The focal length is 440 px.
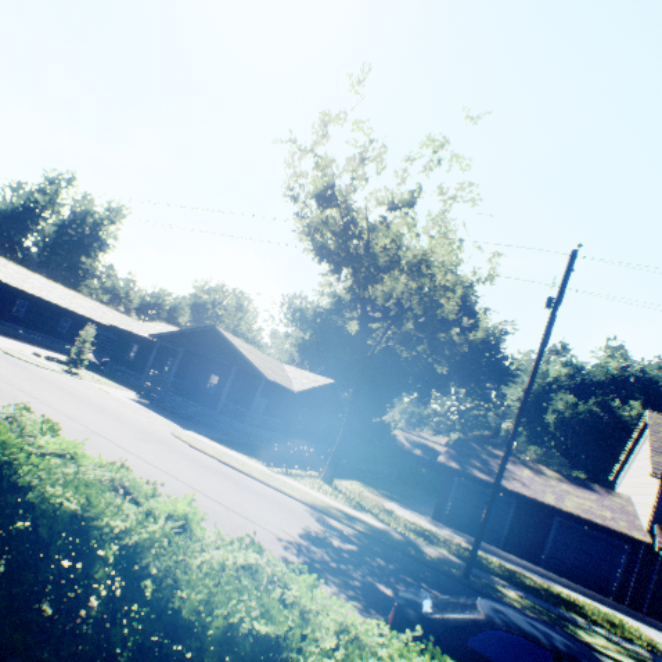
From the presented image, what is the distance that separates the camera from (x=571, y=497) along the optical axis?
26.3m

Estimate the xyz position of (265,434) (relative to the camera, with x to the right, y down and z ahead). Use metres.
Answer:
(-4.80, 7.44, 30.75)

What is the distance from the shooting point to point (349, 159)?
23762 mm

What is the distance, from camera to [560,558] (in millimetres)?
24790

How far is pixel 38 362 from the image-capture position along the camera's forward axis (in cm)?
2690

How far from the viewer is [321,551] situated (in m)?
11.5

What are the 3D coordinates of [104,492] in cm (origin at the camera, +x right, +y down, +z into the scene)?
(-236, 168, 428)

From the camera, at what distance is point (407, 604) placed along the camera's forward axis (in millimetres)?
6533

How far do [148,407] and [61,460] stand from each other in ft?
78.7

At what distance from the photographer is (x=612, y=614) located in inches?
757

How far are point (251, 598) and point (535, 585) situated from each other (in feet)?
64.2

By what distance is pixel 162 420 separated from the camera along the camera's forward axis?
2367cm

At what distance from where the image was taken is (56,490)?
421cm

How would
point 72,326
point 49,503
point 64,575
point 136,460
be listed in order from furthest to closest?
point 72,326, point 136,460, point 49,503, point 64,575

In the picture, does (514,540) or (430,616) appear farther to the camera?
(514,540)

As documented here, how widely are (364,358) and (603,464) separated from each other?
137ft

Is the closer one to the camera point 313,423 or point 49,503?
point 49,503

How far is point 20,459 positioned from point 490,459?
96.7 feet

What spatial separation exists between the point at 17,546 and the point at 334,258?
2443 cm

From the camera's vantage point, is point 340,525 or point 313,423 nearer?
point 340,525

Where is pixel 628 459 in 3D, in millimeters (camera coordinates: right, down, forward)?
(20497, 9117, 32500)

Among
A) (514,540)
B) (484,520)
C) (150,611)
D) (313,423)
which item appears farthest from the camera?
(313,423)

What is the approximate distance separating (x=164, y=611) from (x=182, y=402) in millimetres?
27594
